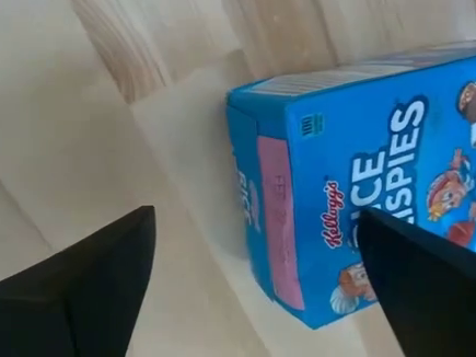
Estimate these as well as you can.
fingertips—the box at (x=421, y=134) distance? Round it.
Approx. 0.05 meters
